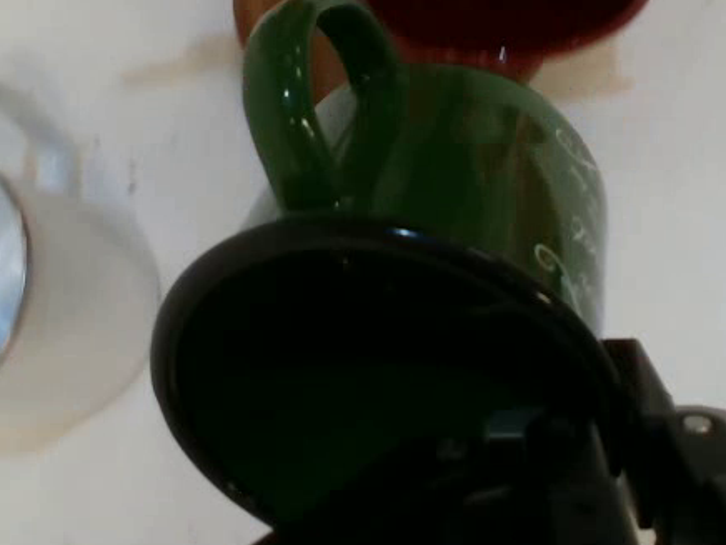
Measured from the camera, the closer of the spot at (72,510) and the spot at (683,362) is the spot at (683,362).
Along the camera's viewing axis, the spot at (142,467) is 17.5 inches out.
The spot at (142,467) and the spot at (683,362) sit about 9.1 inches from each other.
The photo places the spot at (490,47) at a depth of 15.0 inches.
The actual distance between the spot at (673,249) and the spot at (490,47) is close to 4.1 inches.
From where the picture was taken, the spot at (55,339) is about 14.9 inches away.
